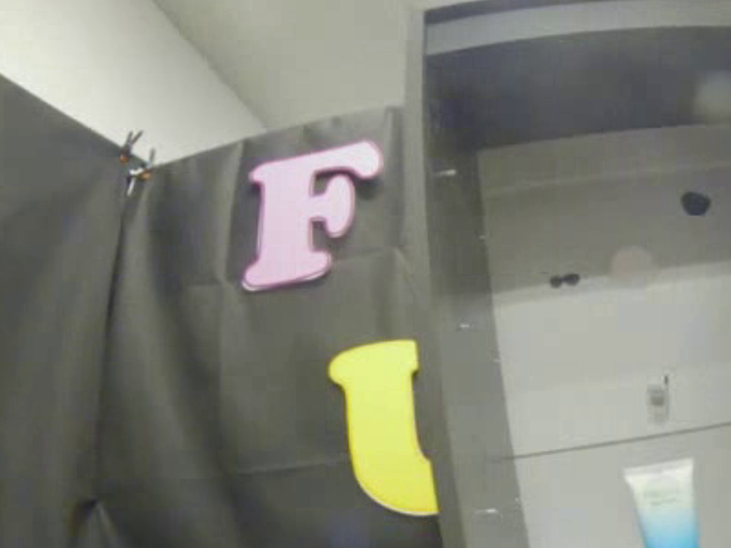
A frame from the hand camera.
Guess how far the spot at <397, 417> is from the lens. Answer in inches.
It's about 36.3in away.

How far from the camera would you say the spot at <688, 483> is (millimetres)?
It's roughly 347mm from the lens.

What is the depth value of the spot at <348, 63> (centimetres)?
The depth is 265.9cm.

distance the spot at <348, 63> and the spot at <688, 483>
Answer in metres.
Estimated: 2.684m.

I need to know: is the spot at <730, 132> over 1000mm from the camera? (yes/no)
No.

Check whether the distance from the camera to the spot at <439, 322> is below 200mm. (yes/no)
No.

